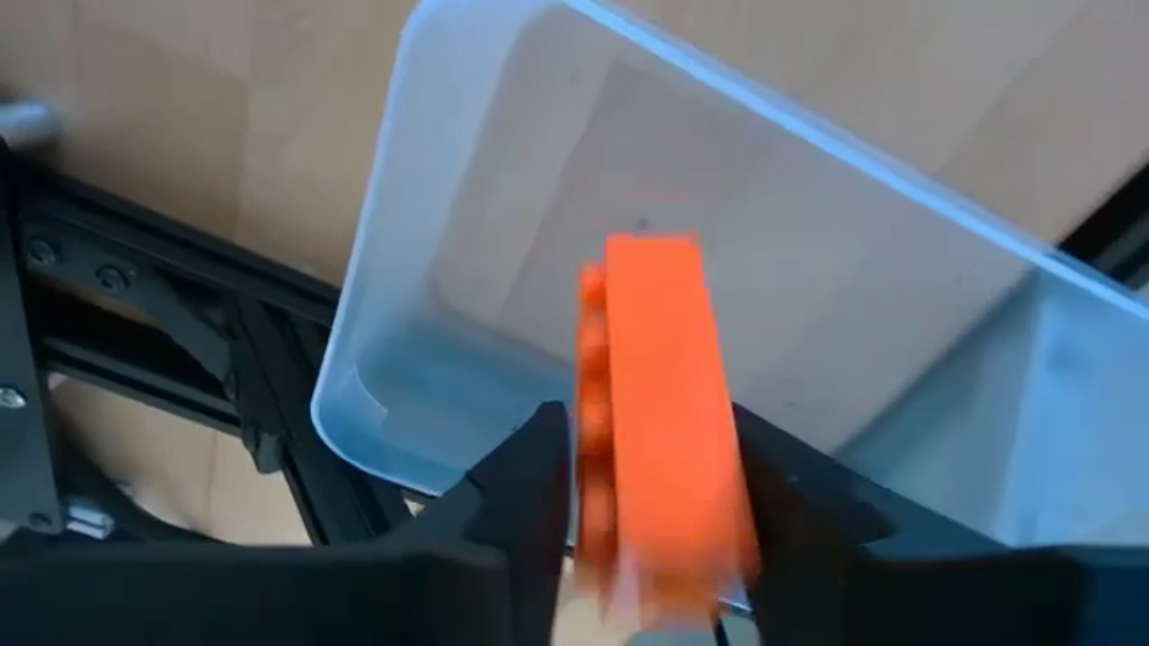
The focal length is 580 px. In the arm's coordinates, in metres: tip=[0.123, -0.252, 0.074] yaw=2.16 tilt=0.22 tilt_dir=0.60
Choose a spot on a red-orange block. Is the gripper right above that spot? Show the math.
Red-orange block: at (663, 388)
Going straight down, the gripper lands at: (633, 430)
Offset right in the image ≈ 0.002 m
Offset up in the image ≈ 0.021 m
Image right, in the arm's axes = (cos(yaw), sin(yaw)) = (cos(2.16), sin(2.16)) = (-0.556, 0.831)
Image up, in the arm's axes = (-sin(yaw), cos(yaw)) = (-0.831, -0.556)
Move = offset right × image right + offset up × image up = 0.002 × (-0.556, 0.831) + 0.021 × (-0.831, -0.556) = (-0.019, -0.010) m
Goal = tip + move = (0.123, -0.252) + (-0.019, -0.010) = (0.104, -0.262) m
Distance to move = √((-0.019)² + (-0.010)²) = 0.021 m
Lined up (within 0.02 m)? 0.021 ≥ 0.02, so no
